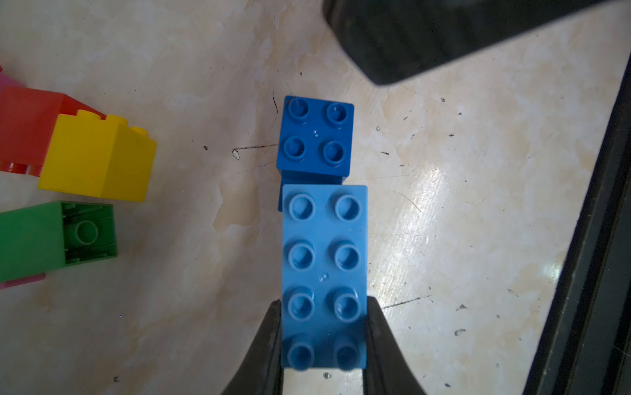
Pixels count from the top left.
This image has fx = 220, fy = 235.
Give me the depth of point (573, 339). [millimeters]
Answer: I'd estimate 147 millimeters.
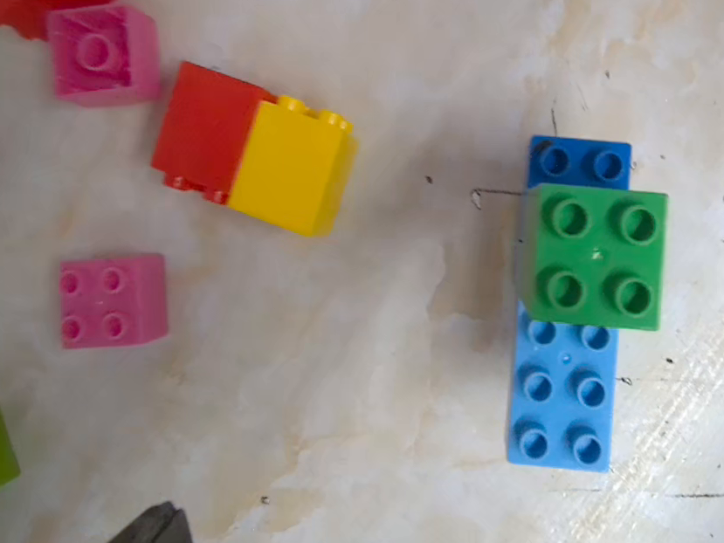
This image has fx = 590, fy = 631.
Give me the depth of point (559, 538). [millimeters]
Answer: I'd estimate 237 millimeters.
